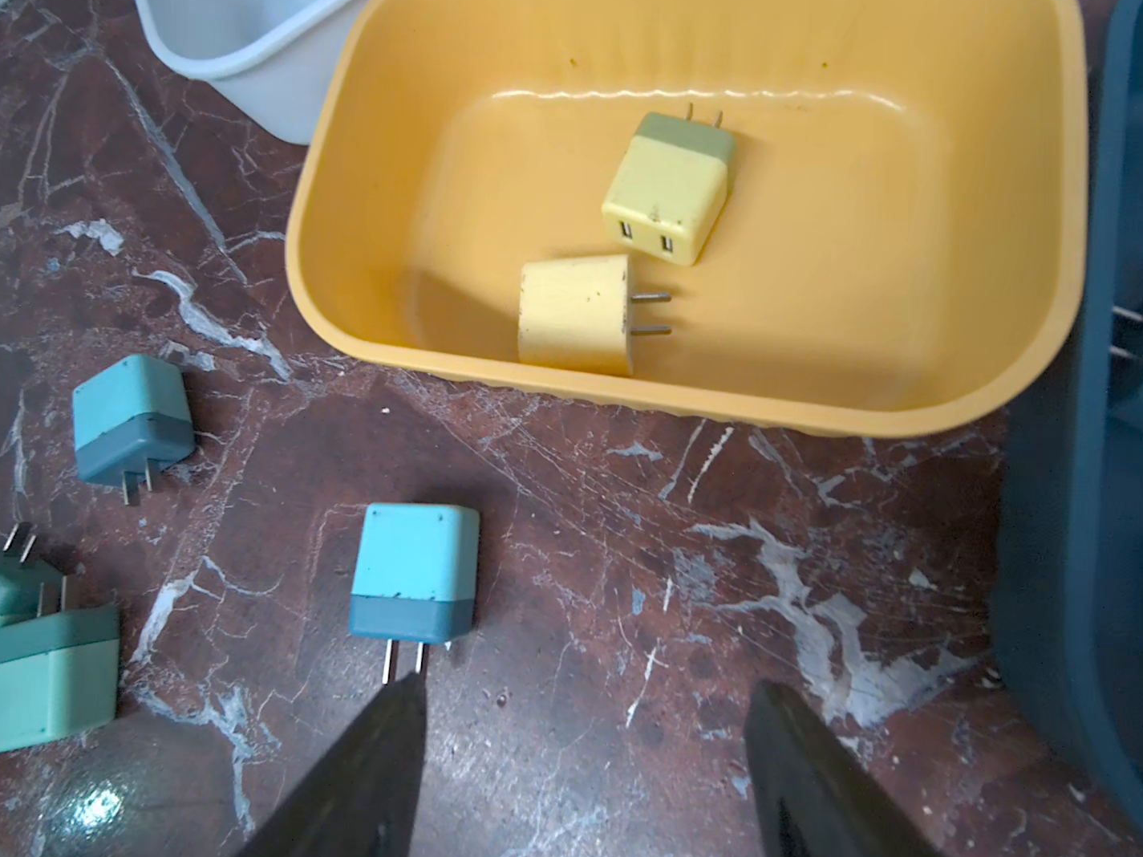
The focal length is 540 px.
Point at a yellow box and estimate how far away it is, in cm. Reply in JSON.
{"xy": [747, 13], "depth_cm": 21.0}
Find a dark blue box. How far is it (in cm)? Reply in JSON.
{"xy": [1054, 578], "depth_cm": 12.8}
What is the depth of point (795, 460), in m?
0.204
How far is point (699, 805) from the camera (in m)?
0.185
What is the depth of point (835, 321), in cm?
20.9
